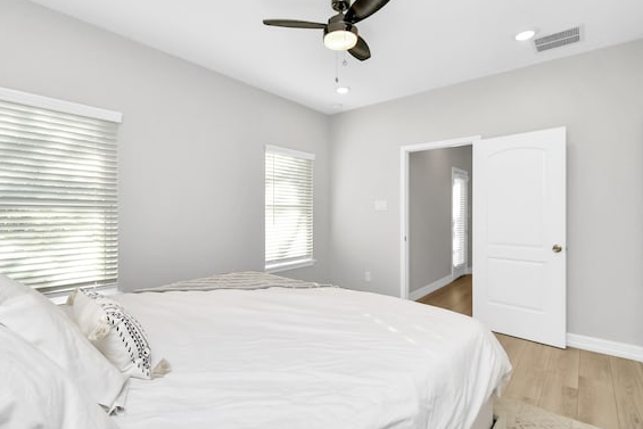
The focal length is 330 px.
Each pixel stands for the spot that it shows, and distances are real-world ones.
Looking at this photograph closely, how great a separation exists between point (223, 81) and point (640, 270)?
4288 mm

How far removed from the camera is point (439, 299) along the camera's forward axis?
486cm

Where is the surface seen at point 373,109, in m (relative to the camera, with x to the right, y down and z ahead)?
(0.71, -1.43, 4.50)

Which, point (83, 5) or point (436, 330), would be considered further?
point (83, 5)

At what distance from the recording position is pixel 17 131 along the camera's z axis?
7.34ft

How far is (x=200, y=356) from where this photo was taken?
129 centimetres

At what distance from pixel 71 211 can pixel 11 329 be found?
189 centimetres

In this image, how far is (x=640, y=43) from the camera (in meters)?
2.86

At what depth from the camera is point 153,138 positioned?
2.97m

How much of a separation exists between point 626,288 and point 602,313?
294mm

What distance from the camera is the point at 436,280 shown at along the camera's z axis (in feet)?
17.9

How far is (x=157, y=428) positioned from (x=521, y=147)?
12.0 ft

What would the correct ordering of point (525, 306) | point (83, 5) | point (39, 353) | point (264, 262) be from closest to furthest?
point (39, 353)
point (83, 5)
point (525, 306)
point (264, 262)

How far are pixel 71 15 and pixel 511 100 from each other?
13.2 feet

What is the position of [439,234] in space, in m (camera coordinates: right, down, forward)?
(2.02, 0.35, 5.67)

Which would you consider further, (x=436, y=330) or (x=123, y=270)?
(x=123, y=270)

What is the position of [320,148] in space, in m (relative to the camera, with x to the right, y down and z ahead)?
(-0.02, -0.96, 4.79)

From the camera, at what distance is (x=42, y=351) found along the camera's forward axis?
0.92m

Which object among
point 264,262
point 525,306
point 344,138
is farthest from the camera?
point 344,138

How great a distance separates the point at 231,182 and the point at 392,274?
7.76 feet

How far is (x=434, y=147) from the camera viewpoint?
402cm

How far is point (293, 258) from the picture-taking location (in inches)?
172

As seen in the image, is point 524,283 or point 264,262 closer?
point 524,283
